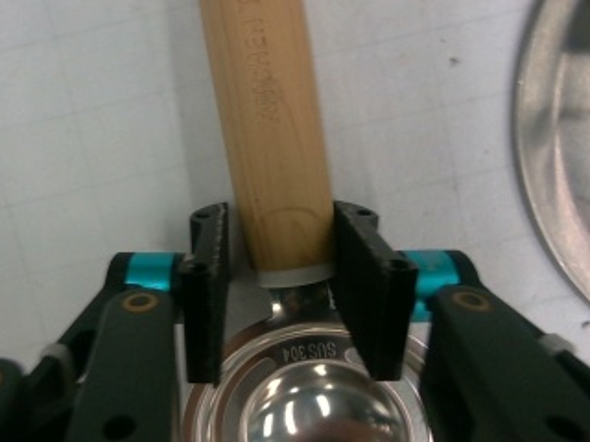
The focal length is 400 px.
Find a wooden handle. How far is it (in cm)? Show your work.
Position in the image: (255, 28)
Opposite edges: (227, 146), (322, 131)
Span in pixels = sqrt((322 - 227)^2 + (146 - 131)^2) = 96 px
Actual span ≈ 1.9 cm
Depth = focal length * actual span / span in pixels = 400 * 1.9 / 96 = 7.9 cm
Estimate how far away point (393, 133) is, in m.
0.103
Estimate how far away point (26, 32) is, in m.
0.100
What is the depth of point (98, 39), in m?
0.100
